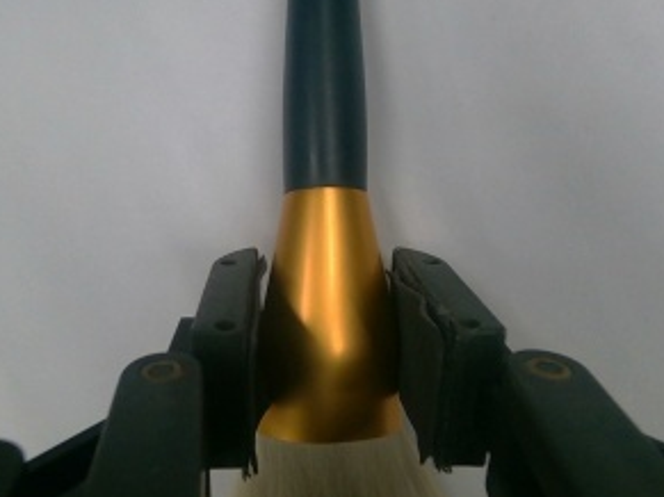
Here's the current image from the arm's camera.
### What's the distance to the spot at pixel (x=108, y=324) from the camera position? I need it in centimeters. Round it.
12 centimeters, roughly.

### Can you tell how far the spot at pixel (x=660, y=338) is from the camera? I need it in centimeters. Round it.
It's about 12 centimeters away.

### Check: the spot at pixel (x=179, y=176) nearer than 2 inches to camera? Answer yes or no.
no

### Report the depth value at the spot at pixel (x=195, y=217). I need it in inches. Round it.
Roughly 5 inches from the viewpoint.

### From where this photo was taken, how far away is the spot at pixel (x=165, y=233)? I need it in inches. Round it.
About 5 inches from the camera.

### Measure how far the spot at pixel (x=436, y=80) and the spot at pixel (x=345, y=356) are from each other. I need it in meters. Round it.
Roughly 0.07 meters.

